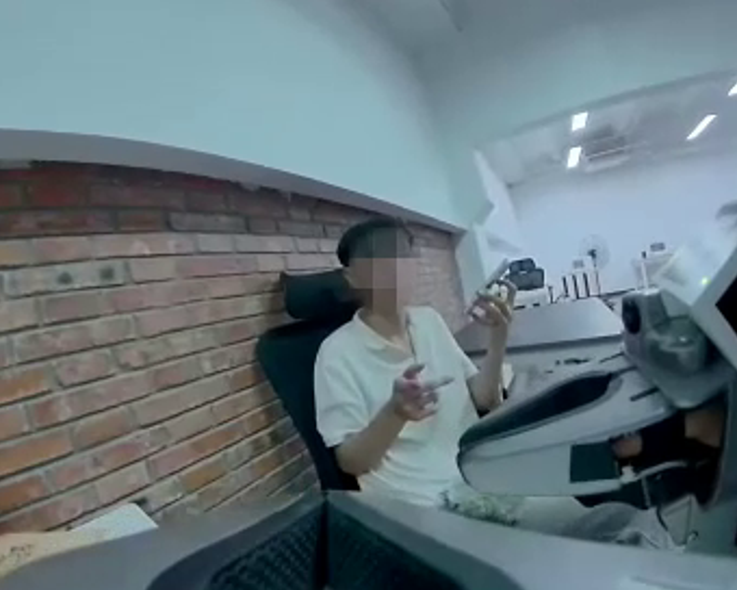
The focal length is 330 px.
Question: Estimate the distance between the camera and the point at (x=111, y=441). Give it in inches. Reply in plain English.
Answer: The camera is separated from the point at (x=111, y=441) by 18.2 inches.

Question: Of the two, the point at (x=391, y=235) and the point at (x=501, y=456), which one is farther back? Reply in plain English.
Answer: Comparing how far the point at (x=391, y=235) and the point at (x=501, y=456) are from the camera, the farther is the point at (x=391, y=235).

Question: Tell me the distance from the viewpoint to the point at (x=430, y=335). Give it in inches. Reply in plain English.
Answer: The point at (x=430, y=335) is at a depth of 36.4 inches.

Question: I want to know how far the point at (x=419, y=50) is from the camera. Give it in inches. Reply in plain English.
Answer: Judging by eye, the point at (x=419, y=50) is 109.2 inches from the camera.

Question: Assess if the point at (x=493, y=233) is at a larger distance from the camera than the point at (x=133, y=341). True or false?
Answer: true

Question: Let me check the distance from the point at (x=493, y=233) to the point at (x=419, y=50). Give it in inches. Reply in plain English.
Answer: The actual distance between the point at (x=493, y=233) and the point at (x=419, y=50) is close to 87.5 inches.

